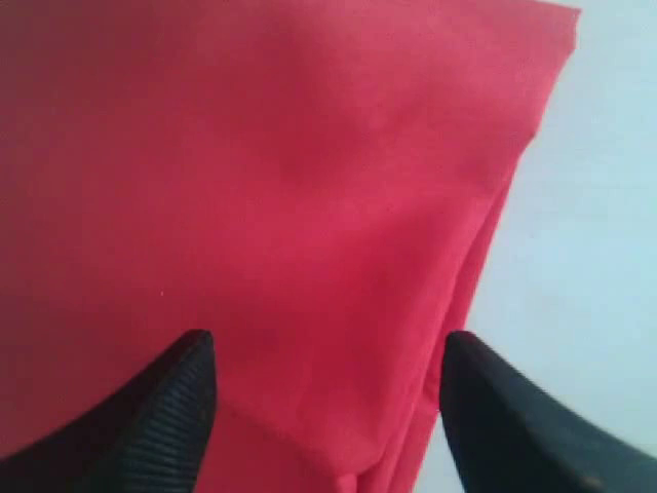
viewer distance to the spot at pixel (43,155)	18.3cm
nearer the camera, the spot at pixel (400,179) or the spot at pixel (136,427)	the spot at pixel (136,427)
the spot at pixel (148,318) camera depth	18.4cm
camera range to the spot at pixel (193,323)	18.1cm
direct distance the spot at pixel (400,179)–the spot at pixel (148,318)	10.4cm
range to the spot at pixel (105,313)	18.9cm
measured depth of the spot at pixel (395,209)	15.9cm
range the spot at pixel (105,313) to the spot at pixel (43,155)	6.1cm
